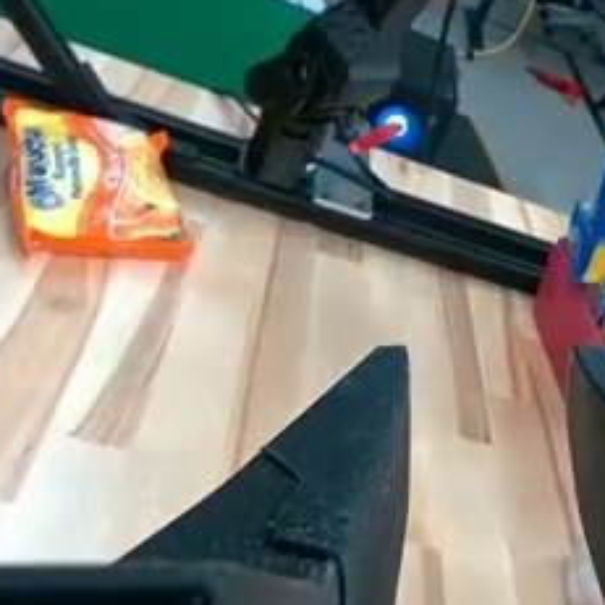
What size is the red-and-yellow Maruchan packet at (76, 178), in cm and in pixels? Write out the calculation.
Actual span ~ 10.1 cm
Edges: (10, 175), (167, 183)
Apparent span = sqrt((167 - 10)**2 + (183 - 175)**2) = 157 px
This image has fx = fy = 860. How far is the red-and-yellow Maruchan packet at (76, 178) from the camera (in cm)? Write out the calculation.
Depth = focal length * actual span / apparent span = 860 * 10.1 / 157 = 55.3 cm
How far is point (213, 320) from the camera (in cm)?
55.8
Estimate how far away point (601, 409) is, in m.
0.089
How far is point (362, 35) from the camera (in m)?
0.621
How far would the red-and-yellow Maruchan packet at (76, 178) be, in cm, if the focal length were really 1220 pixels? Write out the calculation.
Depth = focal length * actual span / apparent span = 1220 * 10.1 / 157 = 78.5 cm
